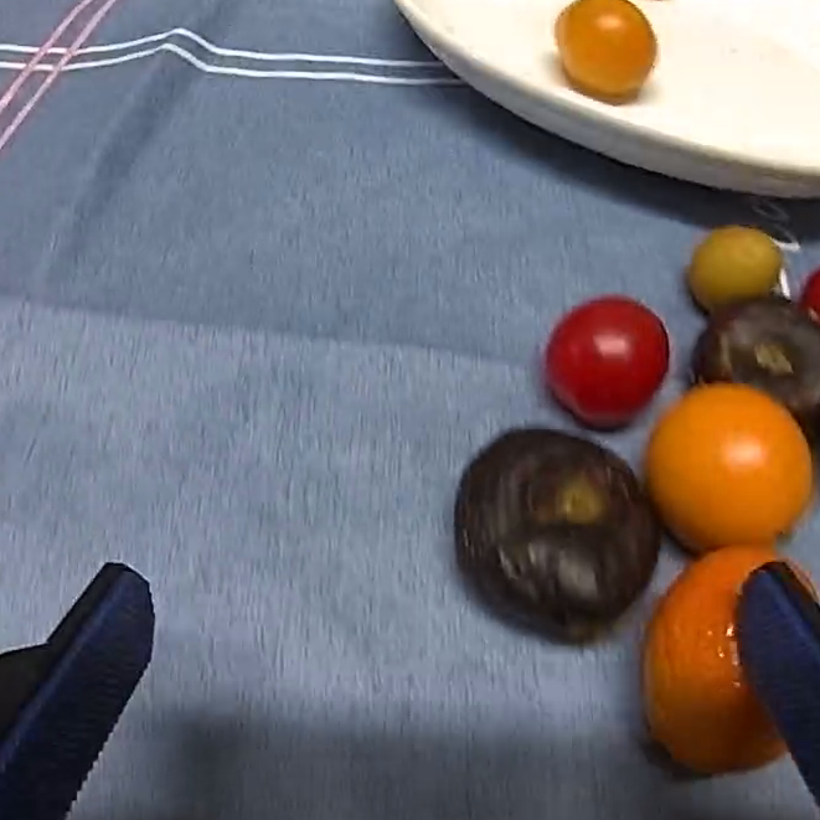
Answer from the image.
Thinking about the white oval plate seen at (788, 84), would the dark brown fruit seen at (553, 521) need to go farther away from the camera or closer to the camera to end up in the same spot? farther
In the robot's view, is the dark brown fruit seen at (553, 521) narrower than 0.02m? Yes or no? no
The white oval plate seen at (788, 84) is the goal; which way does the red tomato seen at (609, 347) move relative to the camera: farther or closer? farther
